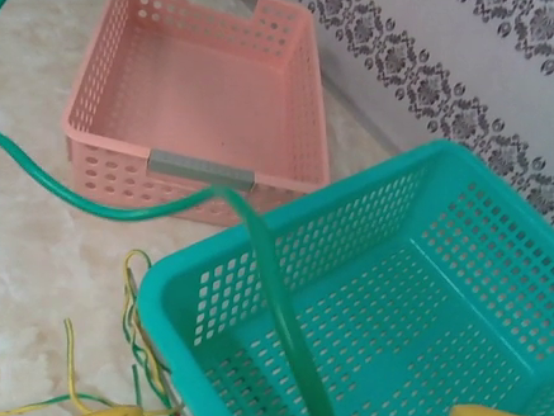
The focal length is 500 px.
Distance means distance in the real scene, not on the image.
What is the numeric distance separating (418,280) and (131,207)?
0.280 metres

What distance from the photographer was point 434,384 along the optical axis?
41.4 centimetres

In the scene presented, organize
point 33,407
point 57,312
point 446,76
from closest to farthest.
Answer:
point 33,407 → point 57,312 → point 446,76

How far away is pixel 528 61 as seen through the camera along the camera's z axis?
500 mm

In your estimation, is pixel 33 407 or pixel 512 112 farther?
pixel 512 112

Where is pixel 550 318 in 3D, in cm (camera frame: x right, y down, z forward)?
(25.1, 10.1, 43.9)

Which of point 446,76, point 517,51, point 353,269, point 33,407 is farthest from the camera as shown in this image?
point 446,76

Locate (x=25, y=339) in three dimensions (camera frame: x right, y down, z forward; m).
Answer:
(-0.172, 0.090, 0.341)

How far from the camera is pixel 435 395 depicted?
1.338 ft

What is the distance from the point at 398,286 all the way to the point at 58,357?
30.0 centimetres

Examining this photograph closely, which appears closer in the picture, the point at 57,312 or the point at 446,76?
the point at 57,312

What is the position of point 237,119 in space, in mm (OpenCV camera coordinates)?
(-42, -95, 553)

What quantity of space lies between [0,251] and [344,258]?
0.278 m

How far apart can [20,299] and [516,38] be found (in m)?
0.505

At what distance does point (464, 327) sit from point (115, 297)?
31.8 cm

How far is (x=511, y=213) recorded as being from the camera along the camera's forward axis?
0.447 m

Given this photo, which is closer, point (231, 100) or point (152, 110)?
point (152, 110)

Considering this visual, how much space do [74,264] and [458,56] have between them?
0.446 metres

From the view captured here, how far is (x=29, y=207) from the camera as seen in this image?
1.338 ft

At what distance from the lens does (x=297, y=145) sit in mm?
511

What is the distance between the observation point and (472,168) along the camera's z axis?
0.460 metres

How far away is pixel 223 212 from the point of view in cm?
44.0

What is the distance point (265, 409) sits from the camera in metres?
0.357
